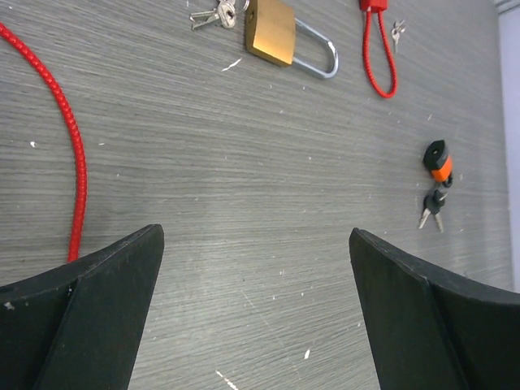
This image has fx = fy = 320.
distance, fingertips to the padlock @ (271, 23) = 209 millimeters
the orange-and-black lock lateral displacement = 244 millimeters to the right
